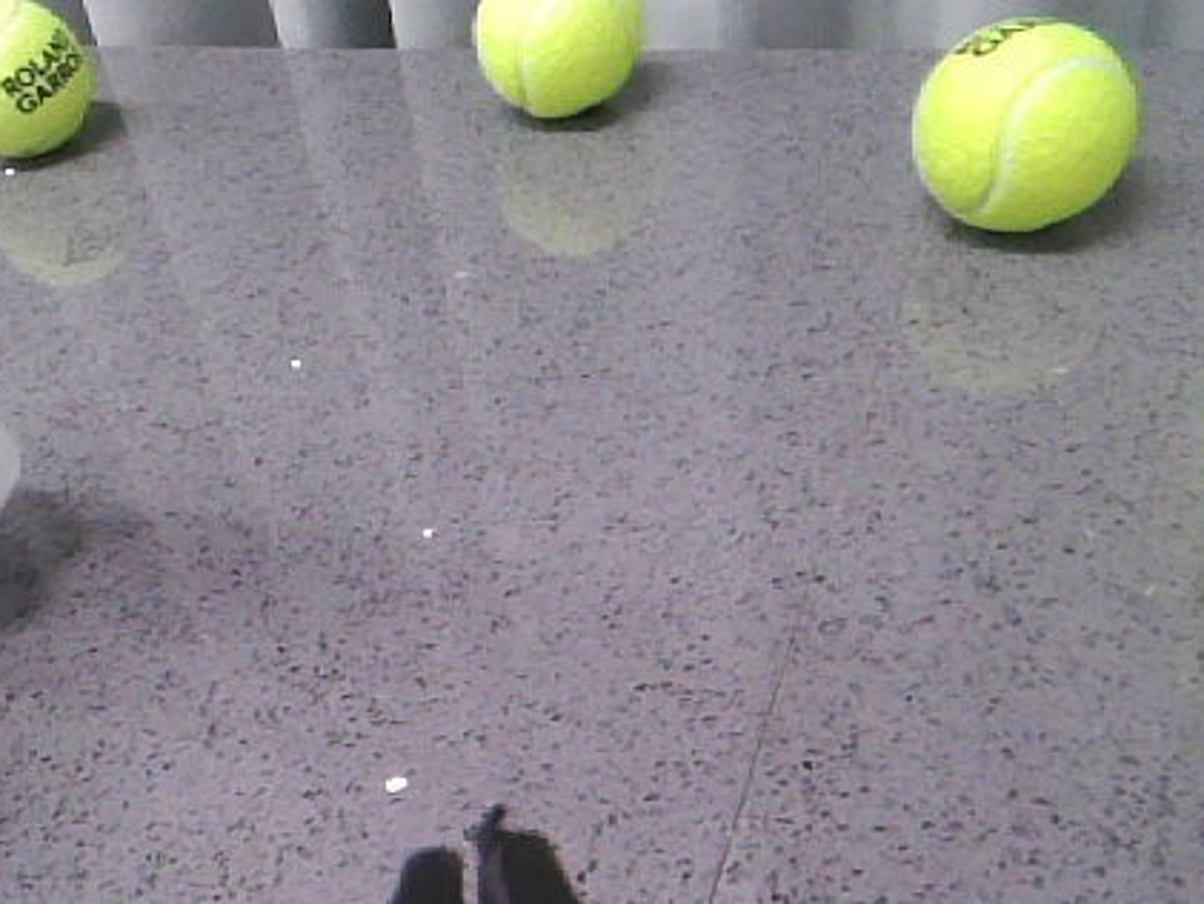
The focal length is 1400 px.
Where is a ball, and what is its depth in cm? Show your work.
Location: (1025, 110)
Edges: (1025, 18), (1025, 230)
Span in the image = 230 - 18 = 212 px
Real span ≈ 6.2 cm
Depth = focal length × real span / span in the image = 1400 × 6.2 / 212 = 40.9 cm
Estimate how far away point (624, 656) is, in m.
0.342
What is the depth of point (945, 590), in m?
0.342
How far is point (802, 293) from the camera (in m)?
0.454
